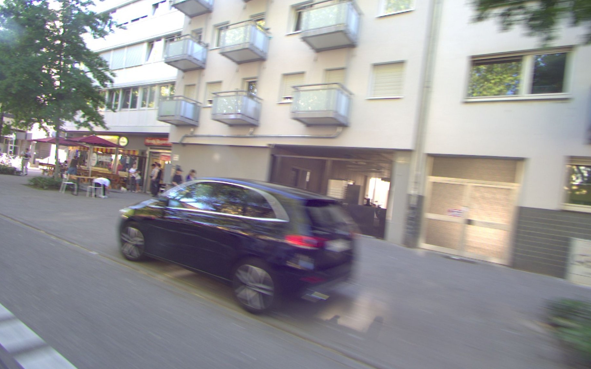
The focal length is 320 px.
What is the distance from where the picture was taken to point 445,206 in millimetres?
10017

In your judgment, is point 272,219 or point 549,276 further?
point 549,276

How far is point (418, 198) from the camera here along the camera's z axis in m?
10.1

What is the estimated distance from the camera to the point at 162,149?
63.5 ft

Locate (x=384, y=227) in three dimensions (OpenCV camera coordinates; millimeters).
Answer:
(3012, 1414, 10851)

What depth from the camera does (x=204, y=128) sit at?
15646 mm

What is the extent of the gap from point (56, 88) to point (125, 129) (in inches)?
198

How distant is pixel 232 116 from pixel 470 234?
372 inches

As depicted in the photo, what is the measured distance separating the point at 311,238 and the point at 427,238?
25.6 ft

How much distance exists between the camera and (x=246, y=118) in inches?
516

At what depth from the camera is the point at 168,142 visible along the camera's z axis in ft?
60.6

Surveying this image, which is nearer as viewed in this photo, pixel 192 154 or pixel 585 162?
pixel 585 162

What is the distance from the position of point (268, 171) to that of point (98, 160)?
1656 cm

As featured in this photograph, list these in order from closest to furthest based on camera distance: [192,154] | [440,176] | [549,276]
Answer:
[549,276]
[440,176]
[192,154]

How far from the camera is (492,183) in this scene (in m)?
9.41

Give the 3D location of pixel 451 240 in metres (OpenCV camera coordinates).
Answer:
(4.81, 1.67, 9.82)

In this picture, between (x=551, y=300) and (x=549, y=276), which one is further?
(x=549, y=276)

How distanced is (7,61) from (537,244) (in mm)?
19883

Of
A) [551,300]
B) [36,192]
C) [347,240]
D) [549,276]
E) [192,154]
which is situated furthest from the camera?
[192,154]

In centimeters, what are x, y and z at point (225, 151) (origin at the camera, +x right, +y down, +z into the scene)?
(-332, -148, 1507)

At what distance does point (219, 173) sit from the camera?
15166mm

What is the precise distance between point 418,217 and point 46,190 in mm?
15421

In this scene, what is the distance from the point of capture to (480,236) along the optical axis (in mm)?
9480
